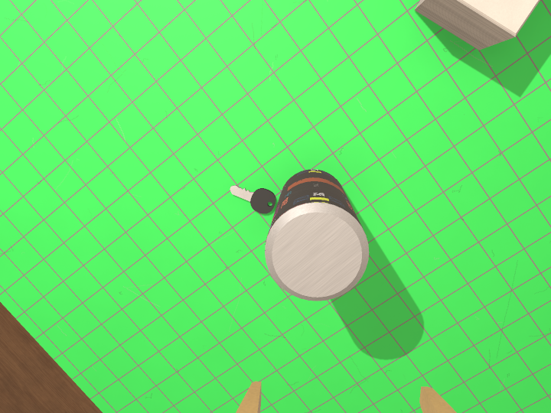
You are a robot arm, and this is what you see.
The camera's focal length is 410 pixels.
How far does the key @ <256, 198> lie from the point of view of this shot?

33.5 cm

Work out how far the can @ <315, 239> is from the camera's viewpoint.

20.4 cm

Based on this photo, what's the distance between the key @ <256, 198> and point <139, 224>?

10.5 cm

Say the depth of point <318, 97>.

31.8 cm

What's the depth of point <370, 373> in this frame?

36.7 cm

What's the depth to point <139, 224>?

35.1 cm

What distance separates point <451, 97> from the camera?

31.1 cm

